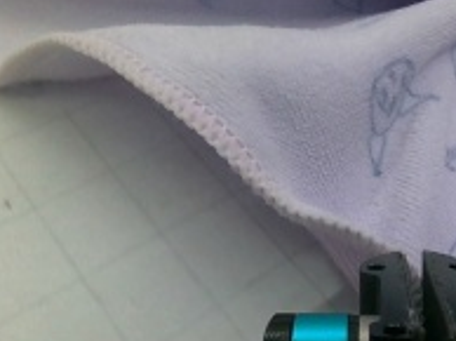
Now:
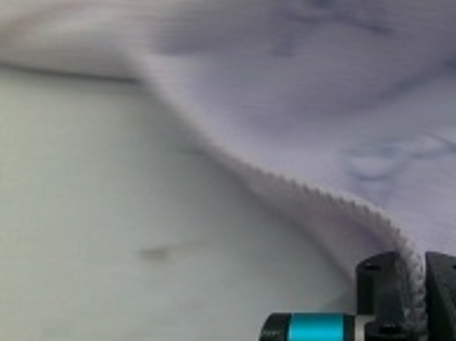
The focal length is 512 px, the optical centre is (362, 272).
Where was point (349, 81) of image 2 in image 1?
out of view
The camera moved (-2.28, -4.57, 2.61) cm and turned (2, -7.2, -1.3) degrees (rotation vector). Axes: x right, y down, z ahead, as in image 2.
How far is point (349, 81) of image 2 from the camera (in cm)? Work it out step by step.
Same point in image 1: out of view, so can't triangulate
Depth ≈ 14.5 cm
